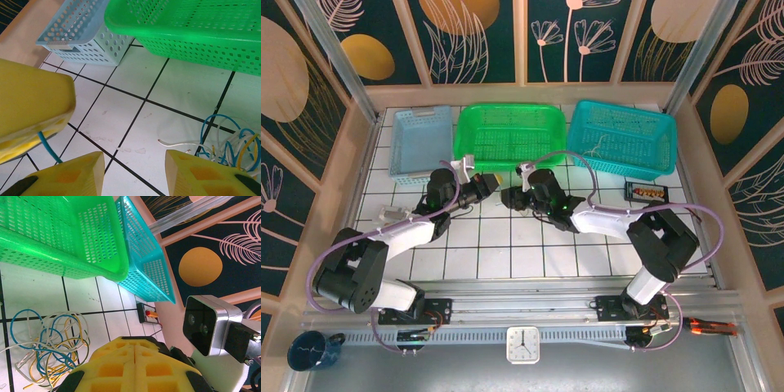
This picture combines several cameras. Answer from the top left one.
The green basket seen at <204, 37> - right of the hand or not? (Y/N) Y
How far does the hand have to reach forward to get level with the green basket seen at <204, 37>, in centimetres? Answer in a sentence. Moving straight along its axis, the tool tip reaches the level of the green basket seen at <204, 37> after 7.8 cm.
